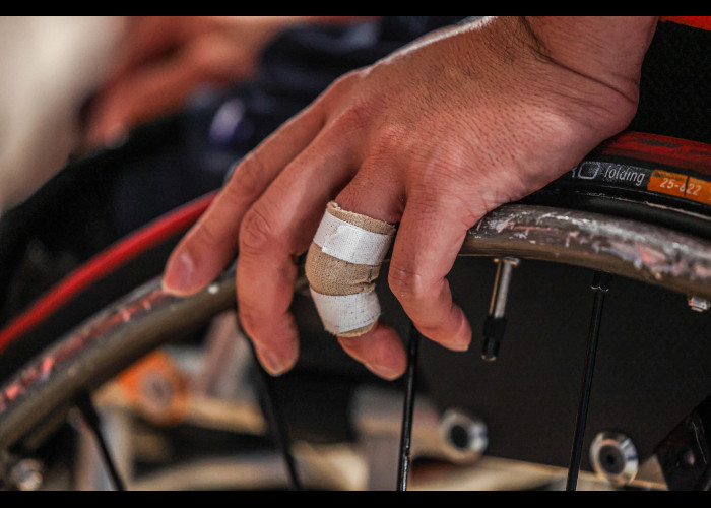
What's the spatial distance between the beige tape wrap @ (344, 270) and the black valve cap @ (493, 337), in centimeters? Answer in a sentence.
My estimate is 6.4cm.
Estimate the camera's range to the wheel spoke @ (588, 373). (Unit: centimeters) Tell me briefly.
35.3cm, roughly.
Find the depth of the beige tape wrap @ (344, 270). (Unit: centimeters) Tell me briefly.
35.6cm, roughly.
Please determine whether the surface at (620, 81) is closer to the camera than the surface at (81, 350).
Yep.
